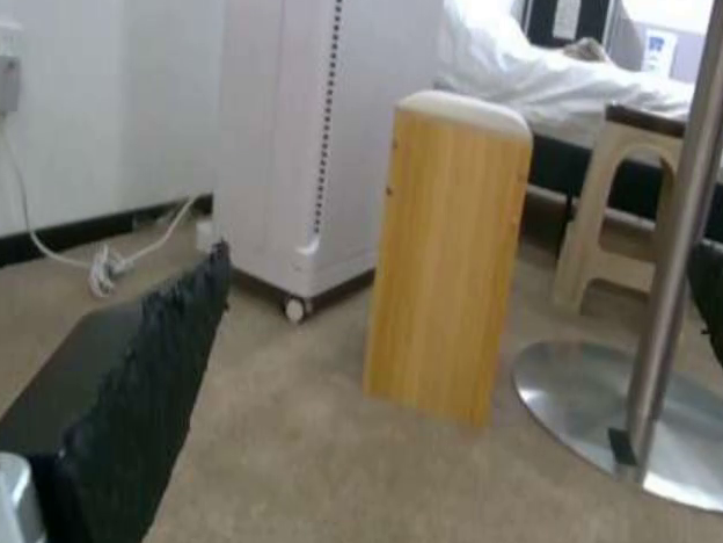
Q: Give me the depth of the spot at 559,342.
A: 53.1 in
Q: How far into the scene is the spot at 400,440, counting from the camera?
A: 37.1 in
Q: What is the Euclidean distance between the spot at 577,111 and the spot at 314,79?
A: 47.5 in
Q: What's the spatial distance between the spot at 400,440 and the spot at 547,428?
A: 11.4 in
